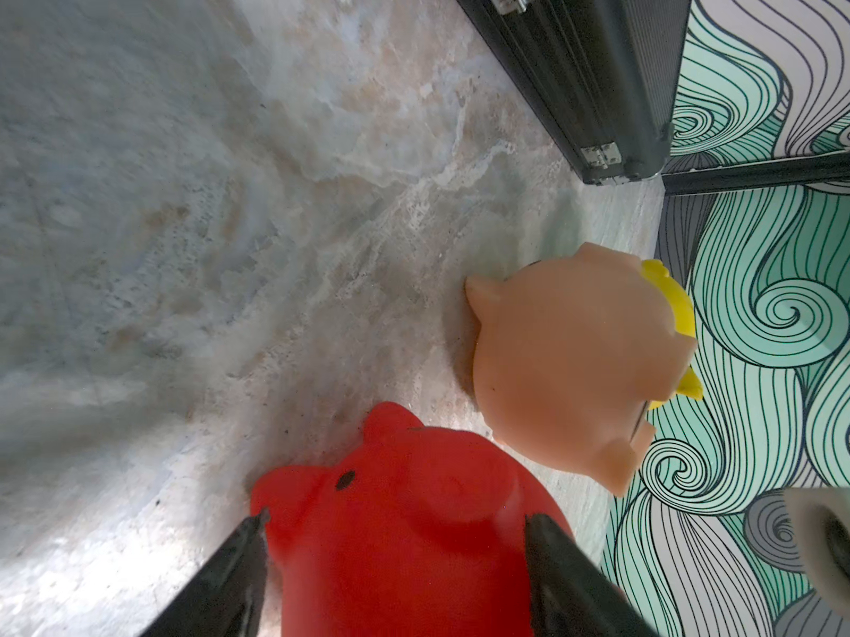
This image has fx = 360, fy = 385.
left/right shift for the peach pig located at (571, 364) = Right: 3.4 inches.
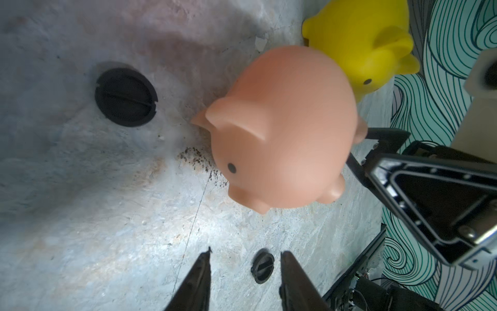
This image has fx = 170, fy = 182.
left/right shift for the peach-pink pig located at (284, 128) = Right: 0.8 inches.
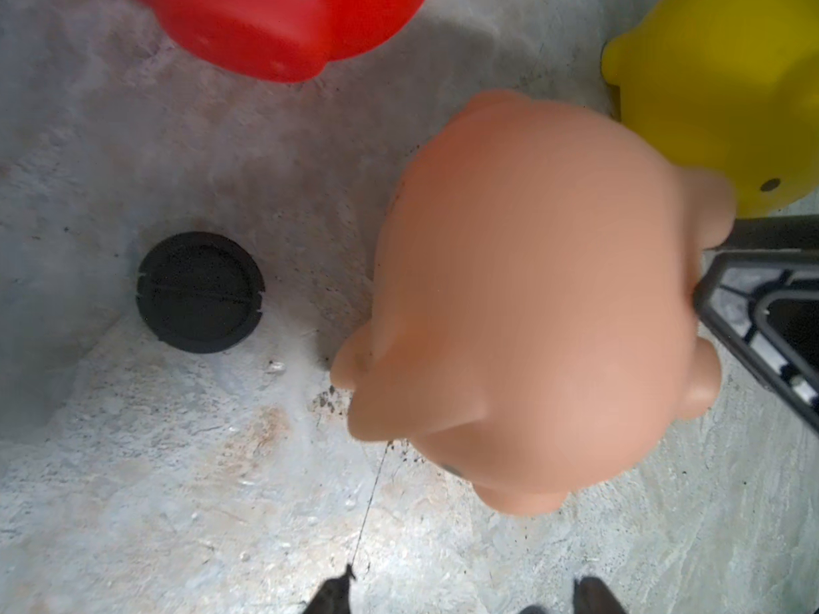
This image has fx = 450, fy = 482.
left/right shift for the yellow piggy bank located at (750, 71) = Right: 4.9 inches.
